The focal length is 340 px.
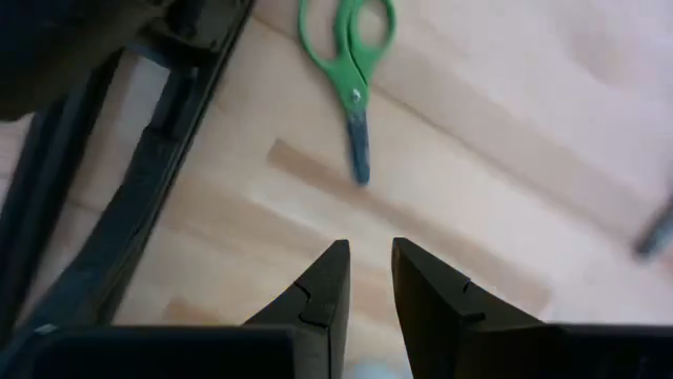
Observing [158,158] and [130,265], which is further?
[130,265]

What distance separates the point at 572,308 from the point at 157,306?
30.3 cm

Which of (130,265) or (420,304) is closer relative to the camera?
(420,304)

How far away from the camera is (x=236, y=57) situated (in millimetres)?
197

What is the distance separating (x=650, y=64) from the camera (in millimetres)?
214

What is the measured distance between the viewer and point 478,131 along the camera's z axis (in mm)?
217

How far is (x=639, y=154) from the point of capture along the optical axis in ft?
0.75

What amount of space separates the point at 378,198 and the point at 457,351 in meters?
0.17

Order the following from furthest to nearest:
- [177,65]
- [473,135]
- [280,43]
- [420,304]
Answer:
1. [473,135]
2. [280,43]
3. [177,65]
4. [420,304]

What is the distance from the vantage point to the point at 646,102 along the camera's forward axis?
0.721 ft

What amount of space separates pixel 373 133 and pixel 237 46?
0.311 feet

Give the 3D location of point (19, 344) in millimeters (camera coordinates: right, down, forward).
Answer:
(-148, 70, 156)

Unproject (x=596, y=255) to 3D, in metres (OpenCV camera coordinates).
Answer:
(0.187, 0.045, 0.245)

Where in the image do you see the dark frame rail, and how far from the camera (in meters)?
(138,180), 0.187 meters

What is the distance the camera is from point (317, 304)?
64 mm

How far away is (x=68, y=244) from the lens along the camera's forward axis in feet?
0.71

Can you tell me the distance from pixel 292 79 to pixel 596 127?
19.9 cm

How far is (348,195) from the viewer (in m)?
0.22
